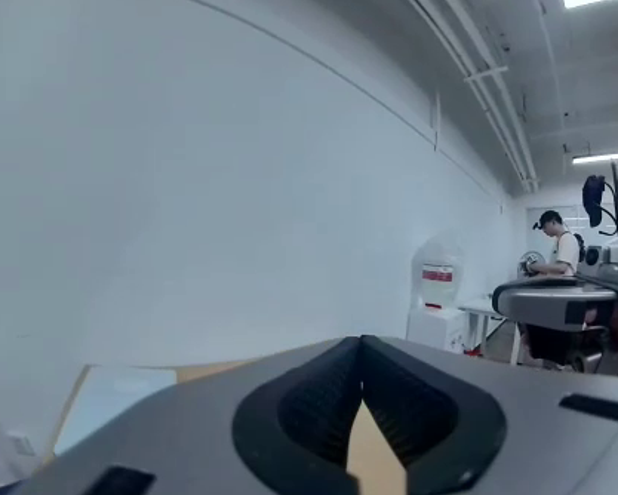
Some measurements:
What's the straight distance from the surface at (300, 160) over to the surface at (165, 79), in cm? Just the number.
61

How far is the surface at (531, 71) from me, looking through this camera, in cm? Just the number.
143

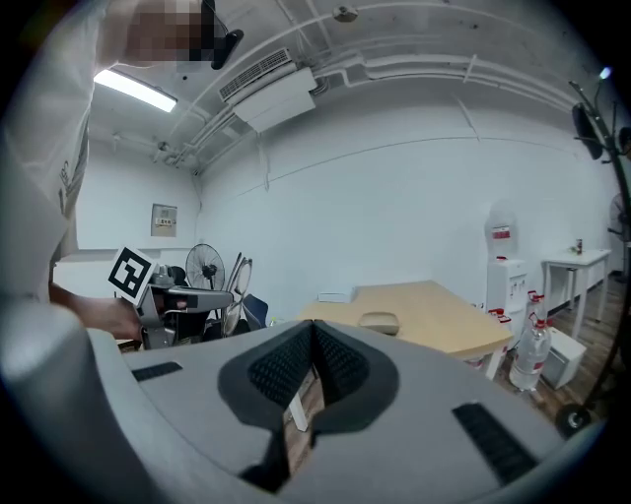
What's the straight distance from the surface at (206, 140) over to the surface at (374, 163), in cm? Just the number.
253

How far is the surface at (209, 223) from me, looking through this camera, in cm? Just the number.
235

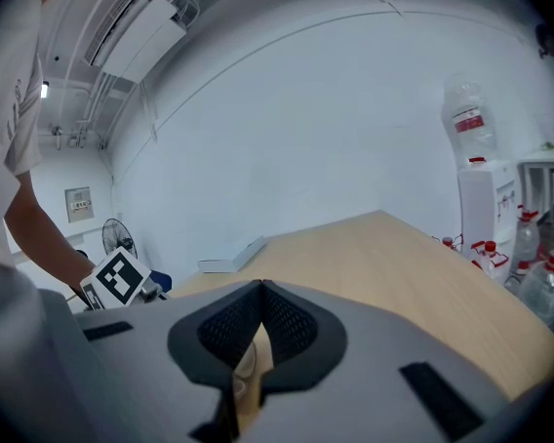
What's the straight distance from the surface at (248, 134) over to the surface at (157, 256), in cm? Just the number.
188

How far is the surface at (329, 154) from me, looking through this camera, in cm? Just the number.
78

